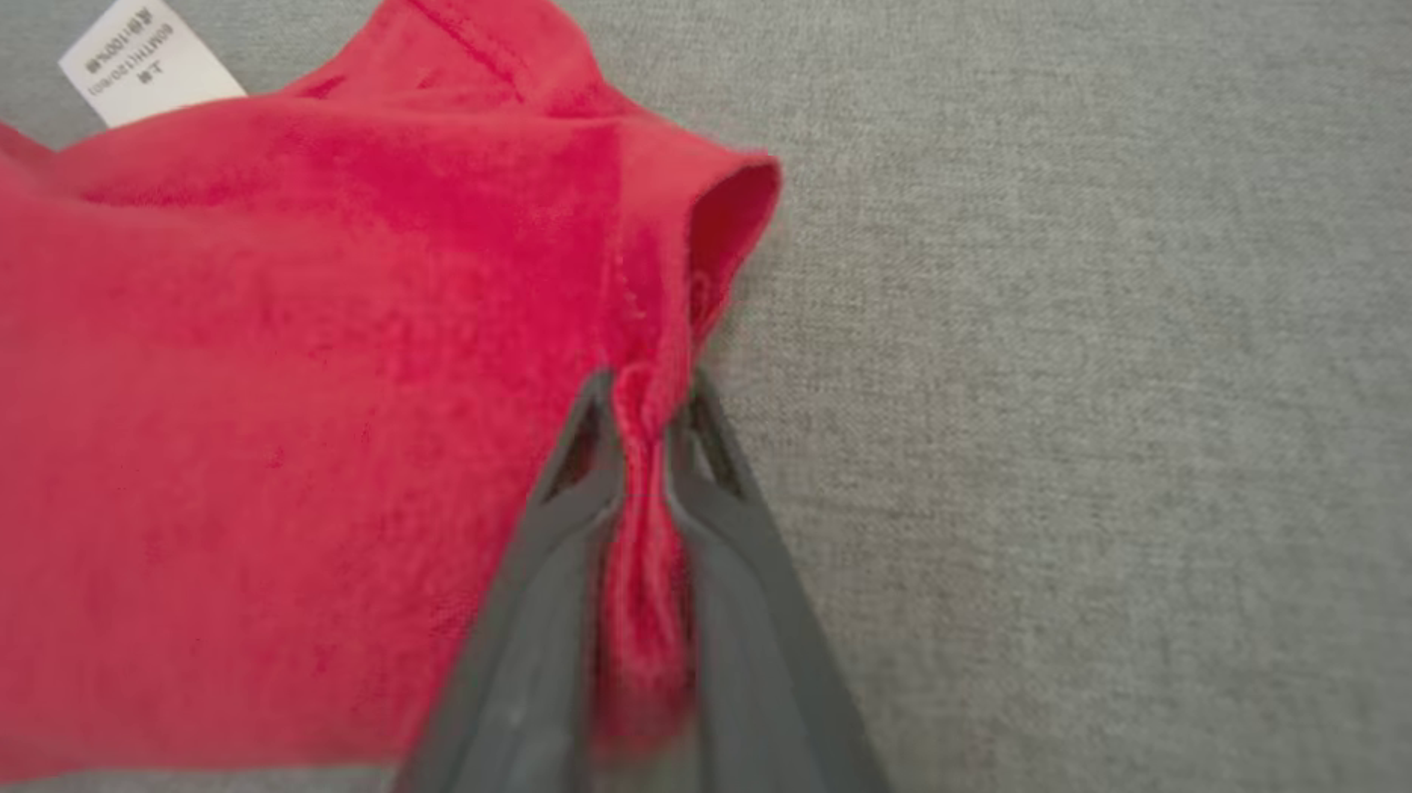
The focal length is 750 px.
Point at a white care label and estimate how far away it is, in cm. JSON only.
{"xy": [144, 68], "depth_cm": 15.4}
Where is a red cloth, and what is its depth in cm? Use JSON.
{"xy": [144, 378], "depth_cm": 10.3}
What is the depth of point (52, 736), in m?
0.08
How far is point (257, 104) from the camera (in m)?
0.13
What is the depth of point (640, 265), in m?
0.10
